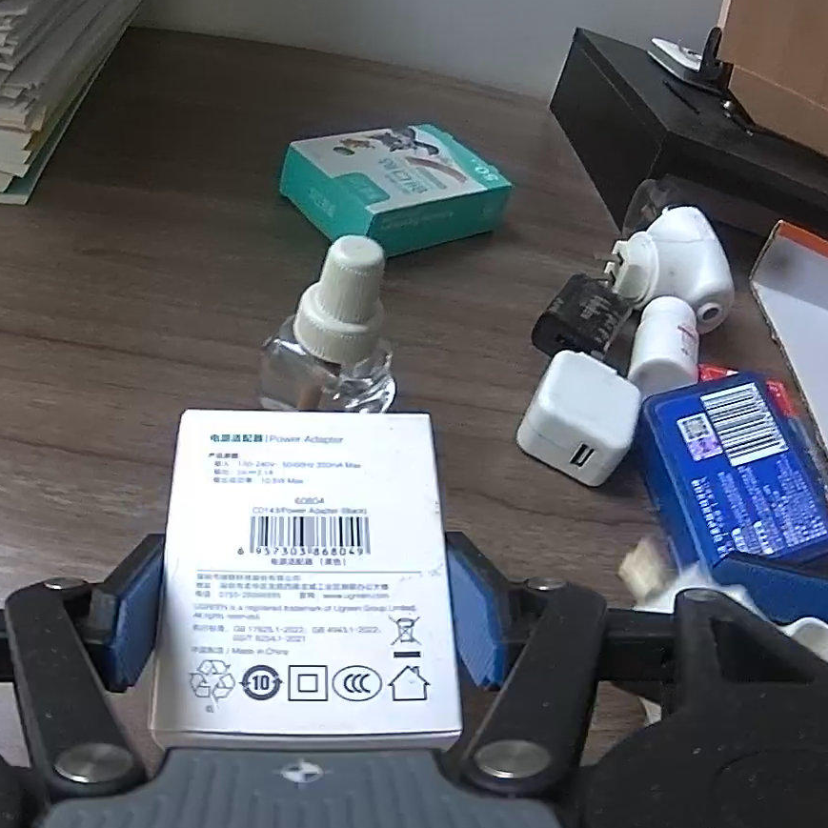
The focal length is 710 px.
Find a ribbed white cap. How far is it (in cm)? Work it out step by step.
Location: (338, 324)
Edges: (327, 362), (364, 238)
Apparent size = sqrt((364 - 327)^2 + (362 - 238)^2) = 129 px
Physical size: about 4.1 cm
Depth = focal length * physical size / apparent size = 710 * 4.1 / 129 = 22.6 cm
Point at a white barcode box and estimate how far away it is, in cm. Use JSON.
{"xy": [307, 608], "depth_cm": 13.2}
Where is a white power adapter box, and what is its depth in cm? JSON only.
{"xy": [582, 414], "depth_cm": 25.1}
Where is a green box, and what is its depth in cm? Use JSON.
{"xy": [407, 186], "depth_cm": 33.1}
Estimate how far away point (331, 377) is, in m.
0.23
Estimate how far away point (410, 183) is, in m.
0.34
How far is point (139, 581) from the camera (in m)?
0.12
